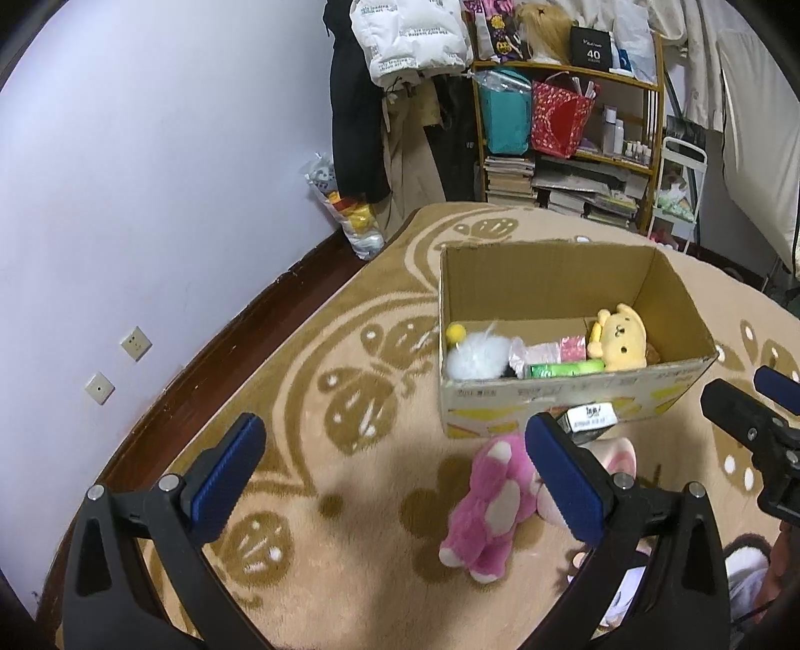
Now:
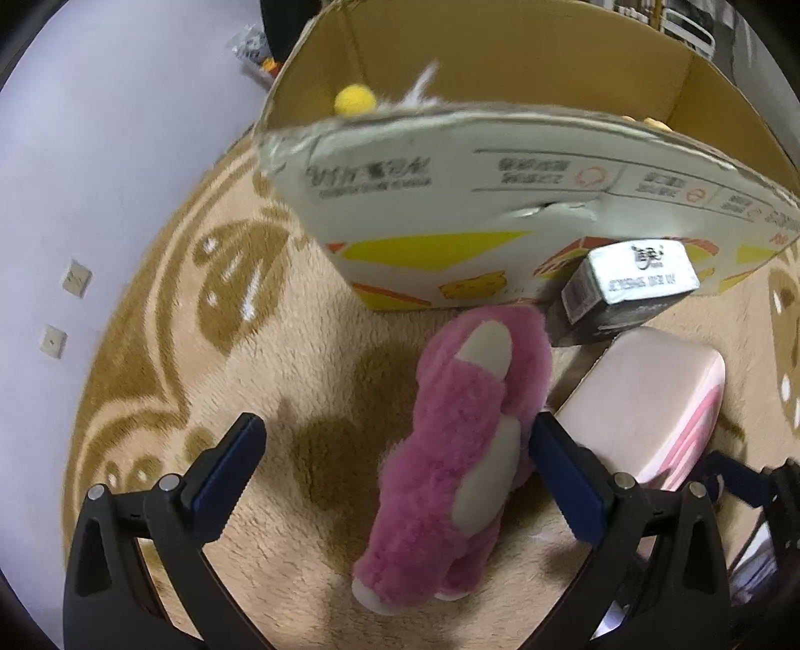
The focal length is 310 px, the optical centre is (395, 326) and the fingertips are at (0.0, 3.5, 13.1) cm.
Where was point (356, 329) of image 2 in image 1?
[440, 446]
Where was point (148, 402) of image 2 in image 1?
[271, 475]
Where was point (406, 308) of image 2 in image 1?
[467, 436]
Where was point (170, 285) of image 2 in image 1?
[297, 401]
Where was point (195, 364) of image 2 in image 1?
[321, 456]
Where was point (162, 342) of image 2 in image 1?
[290, 438]
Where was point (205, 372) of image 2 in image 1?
[330, 462]
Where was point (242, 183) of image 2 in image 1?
[352, 338]
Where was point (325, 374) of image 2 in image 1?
[422, 468]
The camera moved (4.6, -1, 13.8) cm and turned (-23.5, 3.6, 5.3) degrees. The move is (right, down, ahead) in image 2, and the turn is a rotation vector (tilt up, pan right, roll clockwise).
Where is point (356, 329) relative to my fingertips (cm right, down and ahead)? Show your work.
Same point in image 1: (440, 446)
Lens distortion: too large to triangulate
Estimated depth ~ 15.1 cm
Right of the camera = (x - centre x) * depth / focal length = (356 - 395) * 15.1 / 310 = -1.9 cm
Down from the camera = (y - centre y) * depth / focal length = (329 - 326) * 15.1 / 310 = 0.1 cm
From the fingertips = (right, down, depth) - fingertips = (-1.9, 0.1, 15.1) - (0.0, 3.5, 13.1) = (-1.9, -3.4, 2.0) cm
Would the fingertips close on that exact spot? no
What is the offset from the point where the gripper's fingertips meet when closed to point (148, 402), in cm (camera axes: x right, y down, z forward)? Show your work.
Same point in image 1: (271, 475)
Lens distortion: too large to triangulate
Estimated depth ~ 16.9 cm
Right of the camera ~ -18.3 cm
Down from the camera ~ 5.6 cm
From the fingertips = (right, down, depth) - fingertips = (-18.3, 5.6, 16.9) - (0.0, 3.5, 13.1) = (-18.3, 2.1, 3.8) cm
Would the fingertips close on that exact spot? no
